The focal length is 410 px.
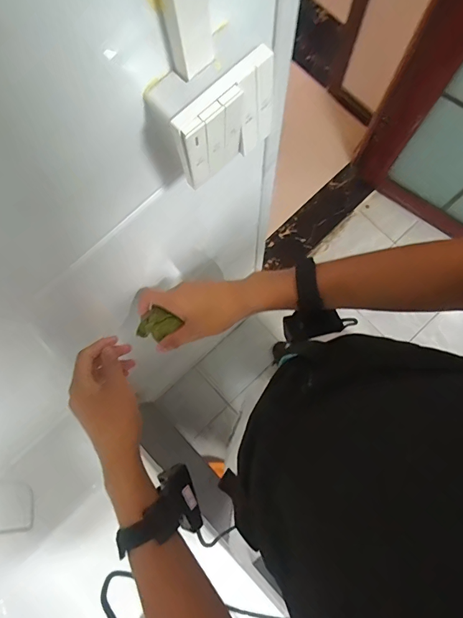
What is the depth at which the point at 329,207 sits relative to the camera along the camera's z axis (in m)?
1.710

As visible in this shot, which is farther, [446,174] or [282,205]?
[282,205]

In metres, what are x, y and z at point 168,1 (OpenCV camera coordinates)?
(-0.035, -0.171, 0.227)

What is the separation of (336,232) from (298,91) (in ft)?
2.020

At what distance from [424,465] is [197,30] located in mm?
410

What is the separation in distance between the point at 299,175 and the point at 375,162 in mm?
303

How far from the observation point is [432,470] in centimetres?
39.2

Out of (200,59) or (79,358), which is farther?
(79,358)

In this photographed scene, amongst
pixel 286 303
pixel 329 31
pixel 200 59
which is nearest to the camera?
pixel 200 59

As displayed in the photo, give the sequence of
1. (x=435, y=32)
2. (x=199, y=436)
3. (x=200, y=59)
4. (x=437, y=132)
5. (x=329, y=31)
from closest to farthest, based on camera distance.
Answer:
(x=200, y=59) → (x=435, y=32) → (x=437, y=132) → (x=199, y=436) → (x=329, y=31)

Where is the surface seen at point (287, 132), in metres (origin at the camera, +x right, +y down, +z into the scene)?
(0.233, -0.730, 1.691)

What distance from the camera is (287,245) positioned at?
1.672 m

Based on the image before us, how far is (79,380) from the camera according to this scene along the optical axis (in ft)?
1.524

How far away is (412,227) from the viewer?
1717 mm

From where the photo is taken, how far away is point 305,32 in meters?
1.838

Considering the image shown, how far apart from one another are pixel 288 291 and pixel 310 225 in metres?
1.306

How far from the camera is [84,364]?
476 mm

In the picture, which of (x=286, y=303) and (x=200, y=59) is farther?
(x=286, y=303)

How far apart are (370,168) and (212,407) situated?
1.156m

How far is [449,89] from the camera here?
1136mm

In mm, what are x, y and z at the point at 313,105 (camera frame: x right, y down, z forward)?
(351, -865, 1740)

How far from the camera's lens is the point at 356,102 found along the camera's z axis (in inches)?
69.53

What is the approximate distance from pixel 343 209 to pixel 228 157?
1.489m
